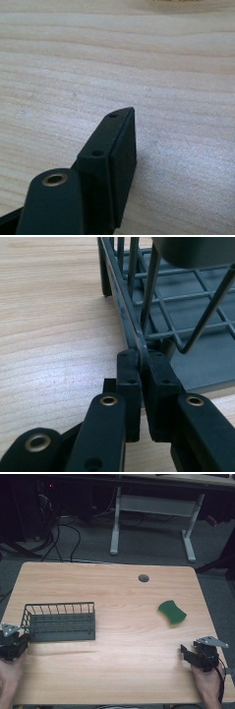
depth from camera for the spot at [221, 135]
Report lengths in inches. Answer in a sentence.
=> Seen from the camera, the spot at [221, 135] lies at a depth of 4.3 in.
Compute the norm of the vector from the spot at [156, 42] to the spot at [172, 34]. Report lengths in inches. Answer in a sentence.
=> The estimated distance from the spot at [172, 34] to the spot at [156, 42] is 0.4 in.
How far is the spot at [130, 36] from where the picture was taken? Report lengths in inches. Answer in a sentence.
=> Along the camera's viewing axis, the spot at [130, 36] is 5.7 in out.
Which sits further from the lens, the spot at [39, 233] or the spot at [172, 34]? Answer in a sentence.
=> Comparing the spot at [172, 34] with the spot at [39, 233], the object at greater depth is the spot at [172, 34].
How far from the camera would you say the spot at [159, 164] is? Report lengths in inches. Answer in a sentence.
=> The spot at [159, 164] has a depth from the camera of 4.2 in.
